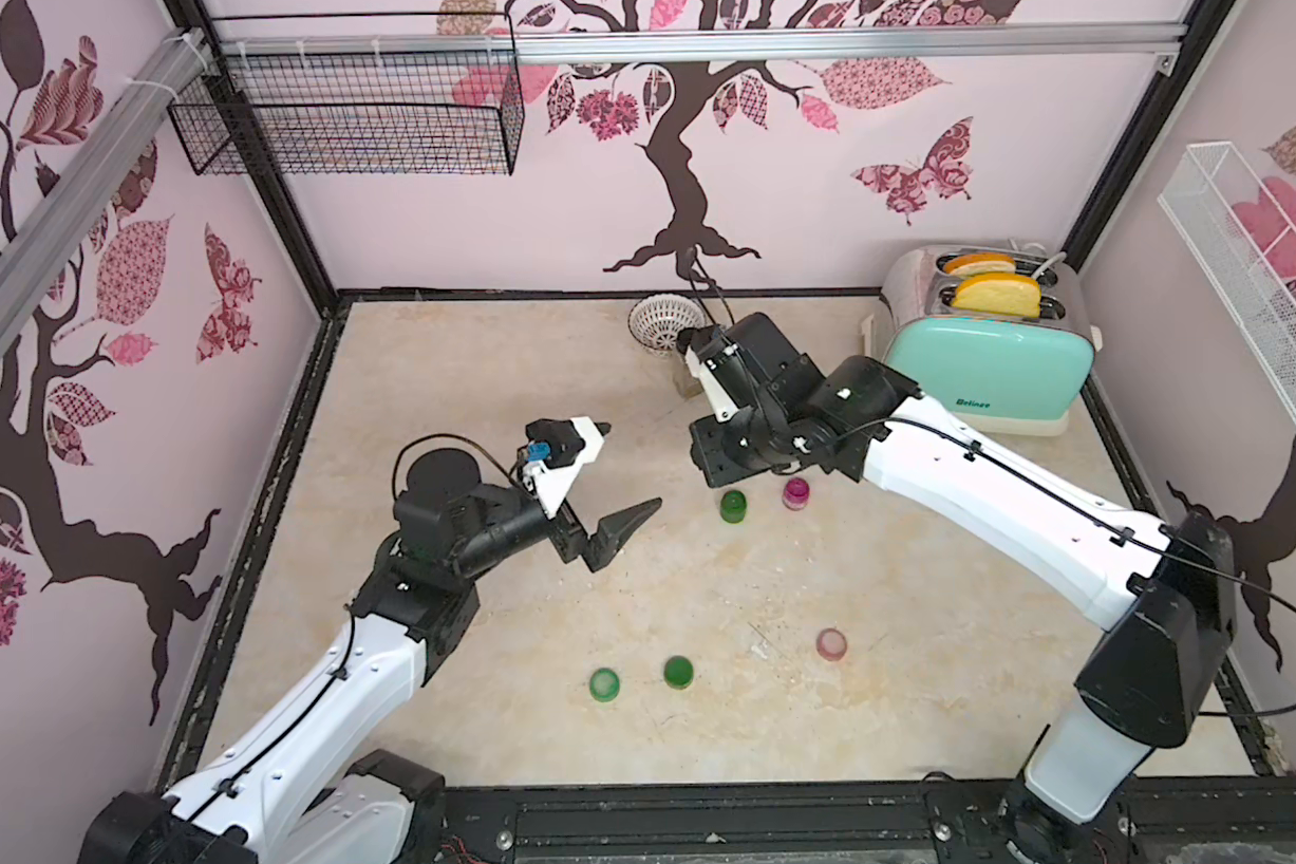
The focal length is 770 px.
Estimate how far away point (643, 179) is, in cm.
111.3
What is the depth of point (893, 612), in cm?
90.4
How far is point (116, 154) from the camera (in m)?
0.749
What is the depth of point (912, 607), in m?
0.904
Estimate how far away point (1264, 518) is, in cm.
86.2
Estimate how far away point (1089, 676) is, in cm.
48.4
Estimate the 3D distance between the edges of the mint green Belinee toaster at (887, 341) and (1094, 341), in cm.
24.7
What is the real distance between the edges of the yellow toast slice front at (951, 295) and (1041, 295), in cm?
10.8
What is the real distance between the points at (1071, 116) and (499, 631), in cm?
101.2
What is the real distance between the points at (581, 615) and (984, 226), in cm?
83.3
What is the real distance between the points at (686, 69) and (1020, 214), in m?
0.577
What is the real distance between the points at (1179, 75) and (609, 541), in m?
0.913
